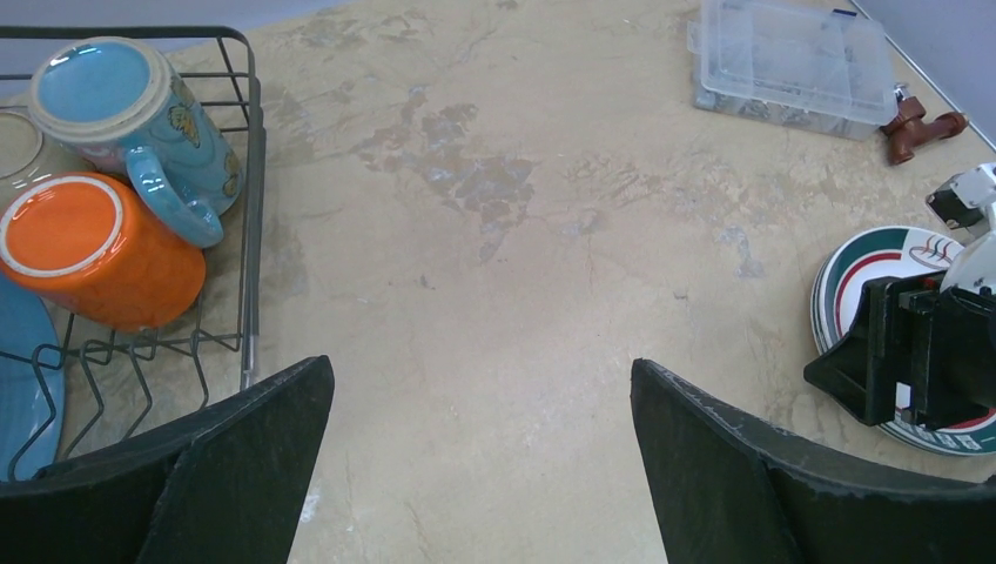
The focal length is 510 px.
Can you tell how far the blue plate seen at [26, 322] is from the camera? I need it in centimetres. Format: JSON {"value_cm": 37.0}
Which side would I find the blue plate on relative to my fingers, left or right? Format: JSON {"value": "left"}
